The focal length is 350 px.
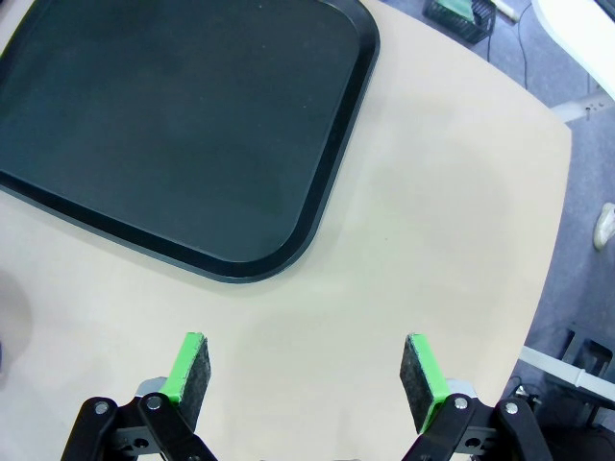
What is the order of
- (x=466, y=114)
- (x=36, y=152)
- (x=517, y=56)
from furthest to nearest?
(x=517, y=56) → (x=466, y=114) → (x=36, y=152)

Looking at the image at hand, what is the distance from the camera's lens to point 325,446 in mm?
271

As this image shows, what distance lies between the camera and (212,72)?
247 millimetres

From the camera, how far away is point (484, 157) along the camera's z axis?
11.36 inches

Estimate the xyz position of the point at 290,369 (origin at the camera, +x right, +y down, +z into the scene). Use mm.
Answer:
(-14, 105, 265)

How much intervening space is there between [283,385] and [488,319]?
199 millimetres

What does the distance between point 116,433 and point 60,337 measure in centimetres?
22.3

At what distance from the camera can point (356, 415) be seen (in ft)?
0.901

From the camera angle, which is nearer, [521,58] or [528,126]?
[528,126]

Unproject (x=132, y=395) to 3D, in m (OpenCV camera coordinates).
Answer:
(-0.148, 0.132, 0.245)

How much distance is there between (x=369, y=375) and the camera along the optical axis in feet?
0.903

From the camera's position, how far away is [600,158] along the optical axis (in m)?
1.390

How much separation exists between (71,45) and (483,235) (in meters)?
0.418

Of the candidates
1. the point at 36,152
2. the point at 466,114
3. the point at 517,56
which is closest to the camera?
the point at 36,152

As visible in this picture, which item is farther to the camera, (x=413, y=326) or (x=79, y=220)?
(x=413, y=326)

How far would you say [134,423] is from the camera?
82 millimetres

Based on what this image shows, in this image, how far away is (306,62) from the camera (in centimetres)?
25.8

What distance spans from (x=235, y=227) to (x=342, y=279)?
9.2 centimetres

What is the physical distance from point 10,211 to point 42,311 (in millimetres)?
94

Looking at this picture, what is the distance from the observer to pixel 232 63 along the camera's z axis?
0.249 meters

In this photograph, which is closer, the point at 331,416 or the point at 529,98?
the point at 331,416

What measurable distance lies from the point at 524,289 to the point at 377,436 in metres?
0.204

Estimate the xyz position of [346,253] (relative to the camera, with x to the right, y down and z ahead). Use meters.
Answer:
(0.030, 0.011, 0.270)
